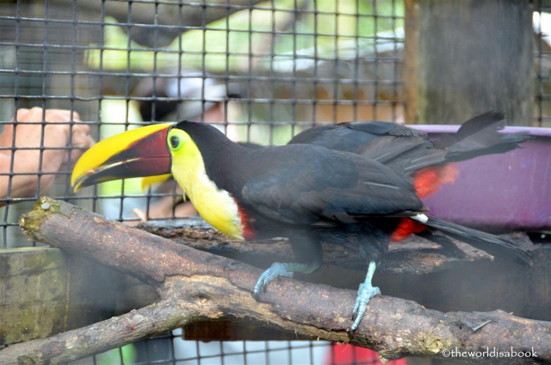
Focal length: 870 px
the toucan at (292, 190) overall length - 0.52 m
